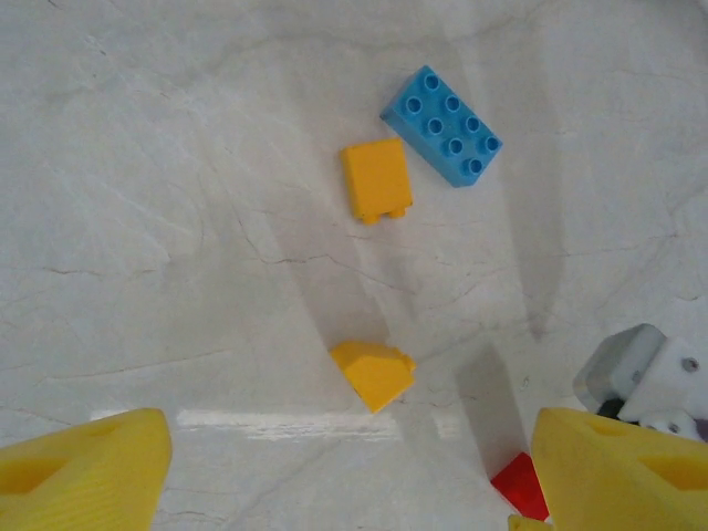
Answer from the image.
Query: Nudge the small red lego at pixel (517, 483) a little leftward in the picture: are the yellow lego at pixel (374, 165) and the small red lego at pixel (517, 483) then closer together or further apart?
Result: Closer together
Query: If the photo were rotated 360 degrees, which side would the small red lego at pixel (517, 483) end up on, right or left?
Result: Right
